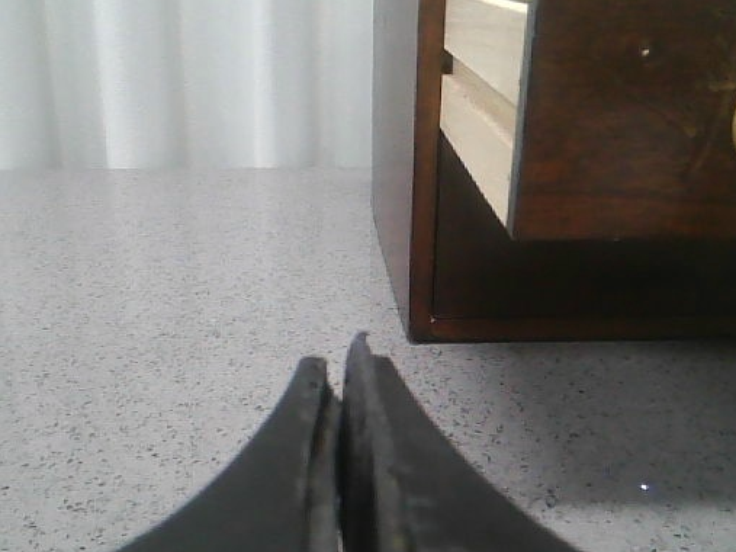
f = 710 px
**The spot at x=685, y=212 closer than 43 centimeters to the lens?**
yes

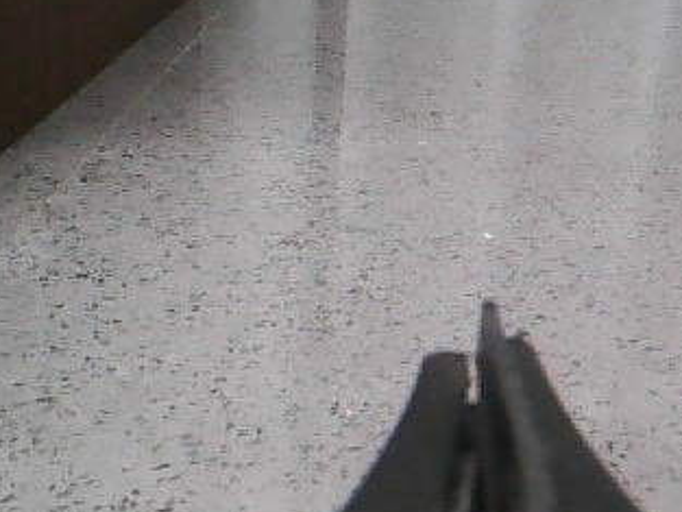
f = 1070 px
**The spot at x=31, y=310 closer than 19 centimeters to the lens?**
no

